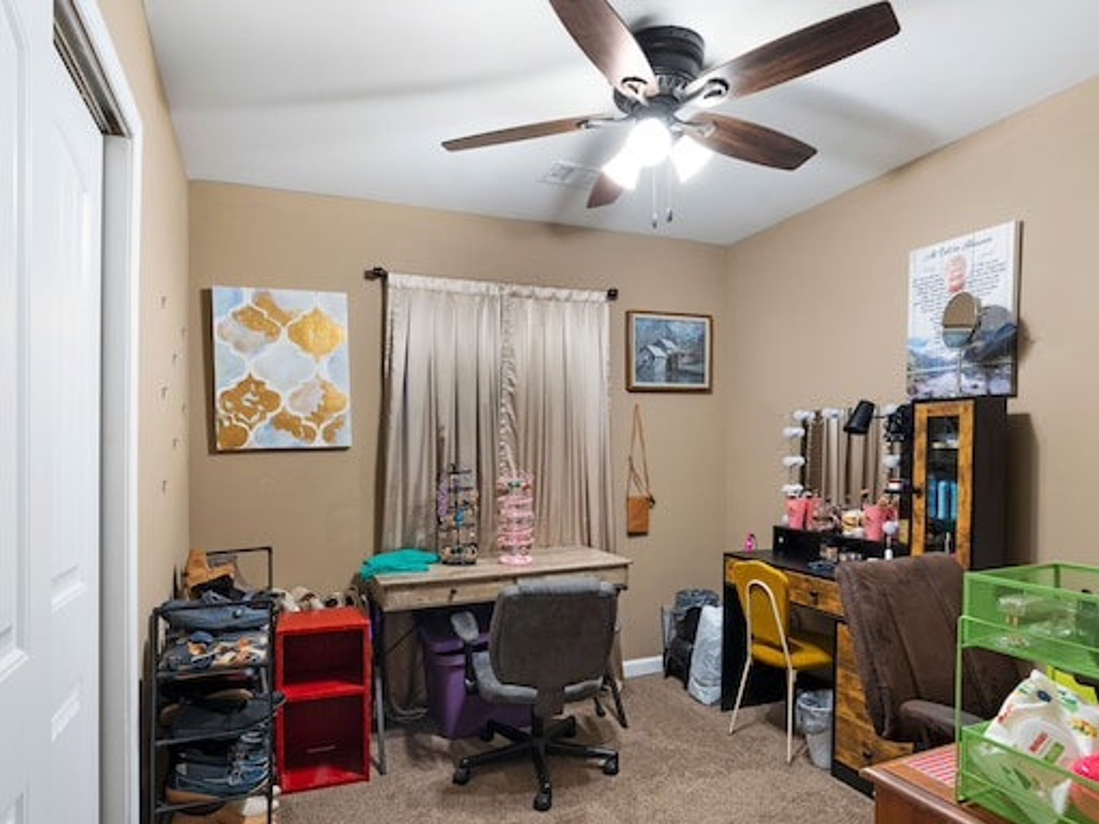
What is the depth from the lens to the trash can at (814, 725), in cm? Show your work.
Edge pixels: (820, 688), (820, 769)
Physical span across the line of sight ≈ 35.8 cm
Span in pixels = 769 - 688 = 81 px
Focal length ≈ 630 px
Depth = focal length · physical span / span in pixels = 630 · 35.8 / 81 = 278.4 cm
